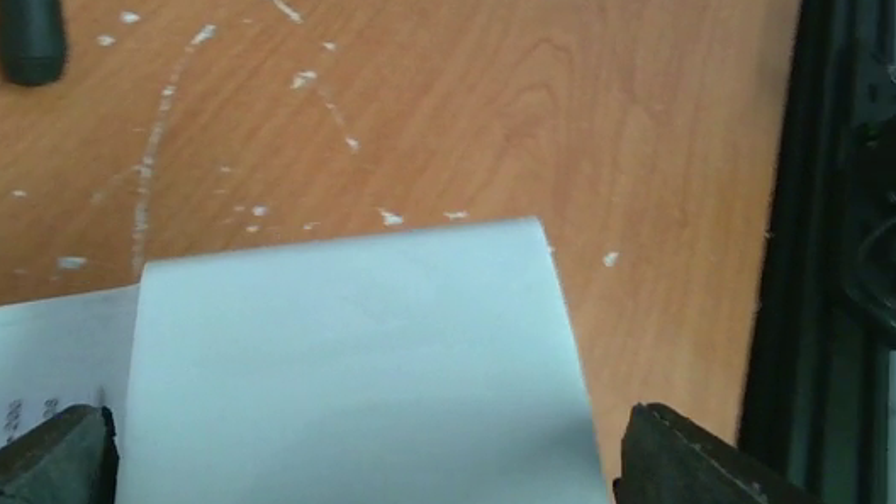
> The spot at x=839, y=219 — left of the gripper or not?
No.
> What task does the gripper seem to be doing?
Reaching to grasp a white, paper-like object
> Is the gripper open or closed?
Open
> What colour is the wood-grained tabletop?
Orange-brown
